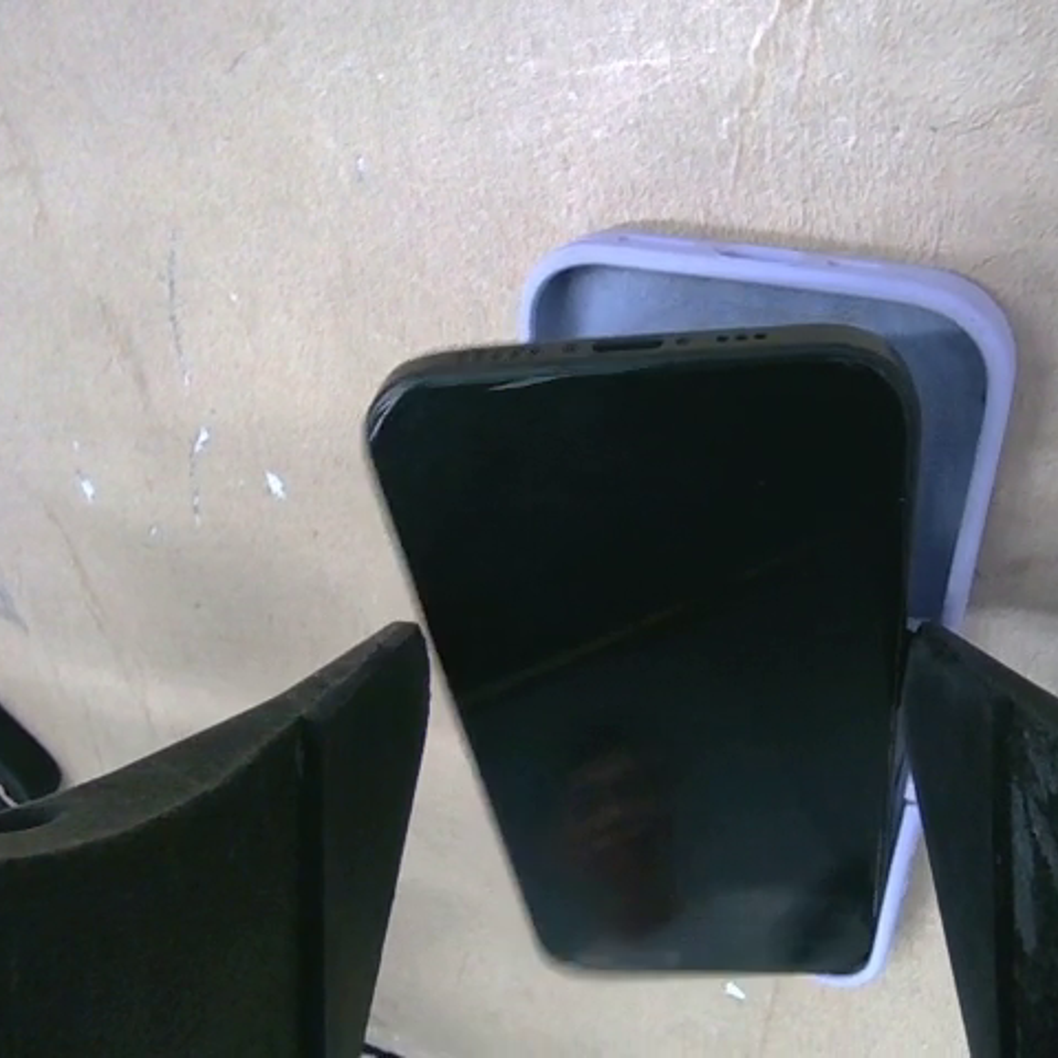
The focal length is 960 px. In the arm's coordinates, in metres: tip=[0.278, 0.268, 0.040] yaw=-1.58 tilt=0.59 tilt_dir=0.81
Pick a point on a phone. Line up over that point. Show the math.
Phone: at (646, 486)
Spot straight below the gripper: (664, 642)
Error right in the image ≈ 0.001 m
Error up in the image ≈ 0.030 m
Image right, in the arm's axes = (cos(yaw), sin(yaw)) = (cos(-1.58), sin(-1.58)) = (-0.009, -1.000)
Image up, in the arm's axes = (-sin(yaw), cos(yaw)) = (1.000, -0.009)
Move = error right × image right + error up × image up = 0.001 × (-0.009, -1.000) + 0.030 × (1.000, -0.009) = (0.030, -0.001) m
New position = tip + move = (0.278, 0.268) + (0.030, -0.001) = (0.308, 0.267) m
Distance to move = √(0.030² + (-0.001)²) = 0.030 m
Already lined up (within 0.02 m)? 0.030 ≥ 0.02, so no
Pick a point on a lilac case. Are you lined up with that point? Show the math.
Lilac case: at (627, 281)
Spot straight below the gripper: (664, 642)
Error right in the image ≈ -0.017 m
Error up in the image ≈ 0.049 m
Image right, in the arm's axes = (cos(yaw), sin(yaw)) = (cos(-1.58), sin(-1.58)) = (-0.009, -1.000)
Image up, in the arm's axes = (-sin(yaw), cos(yaw)) = (1.000, -0.009)
Move = error right × image right + error up × image up = -0.017 × (-0.009, -1.000) + 0.049 × (1.000, -0.009) = (0.049, 0.017) m
New position = tip + move = (0.278, 0.268) + (0.049, 0.017) = (0.327, 0.285) m
Distance to move = √(0.049² + 0.017²) = 0.052 m
Lined up (within 0.02 m)? 0.052 ≥ 0.02, so no
